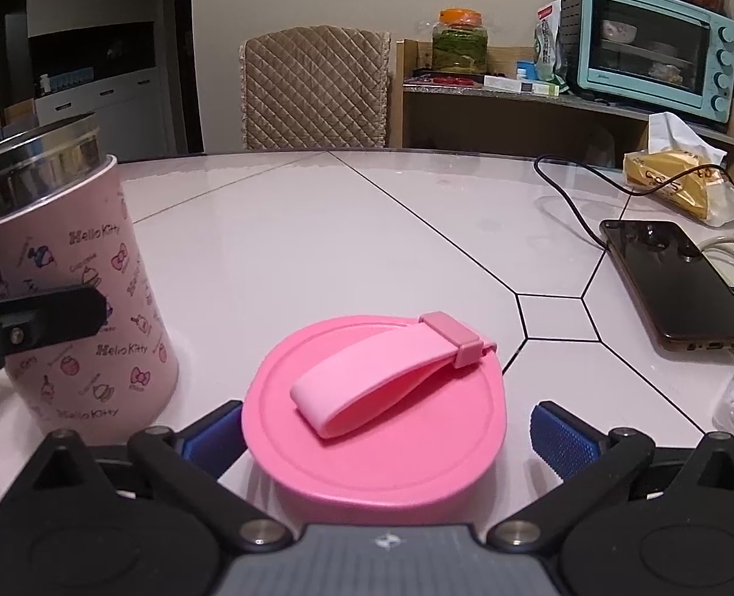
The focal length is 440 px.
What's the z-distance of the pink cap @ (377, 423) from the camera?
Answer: ~0.133 m
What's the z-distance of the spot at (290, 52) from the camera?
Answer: ~1.042 m
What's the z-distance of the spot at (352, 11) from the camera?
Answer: ~1.077 m
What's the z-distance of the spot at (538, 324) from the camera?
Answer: ~0.228 m
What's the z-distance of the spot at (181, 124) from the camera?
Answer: ~2.830 m
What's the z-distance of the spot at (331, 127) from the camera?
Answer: ~1.118 m
